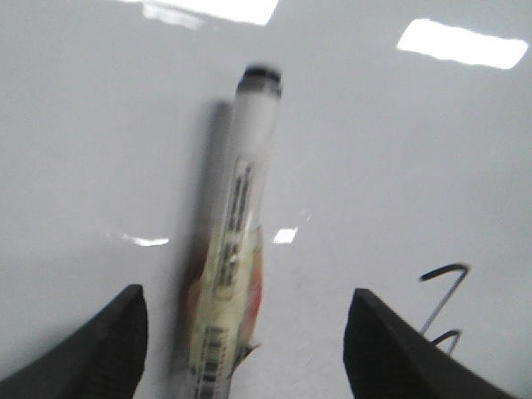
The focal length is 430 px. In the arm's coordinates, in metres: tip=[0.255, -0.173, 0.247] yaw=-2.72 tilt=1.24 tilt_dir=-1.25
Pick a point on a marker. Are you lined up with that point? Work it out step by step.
Marker: at (241, 202)
Going straight down, the gripper lands at: (211, 379)
Offset right in the picture ≈ -0.006 m, ignoring height (the point only appears right of the landing spot because of the viewpoint)
Offset up in the picture ≈ 0.033 m
Picture right, in the arm's axes = (cos(yaw), sin(yaw)) = (cos(-2.72), sin(-2.72)) = (-0.912, -0.409)
Picture up, in the arm's axes = (-sin(yaw), cos(yaw)) = (0.409, -0.912)
Move = offset right × picture right + offset up × picture up = -0.006 × (-0.912, -0.409) + 0.033 × (0.409, -0.912) = (0.019, -0.028) m
Target = tip + move = (0.255, -0.173) + (0.019, -0.028) = (0.274, -0.201) m
Distance to move = √(0.019² + (-0.028)²) = 0.034 m
Lined up (within 0.02 m)? 0.034 ≥ 0.02, so no
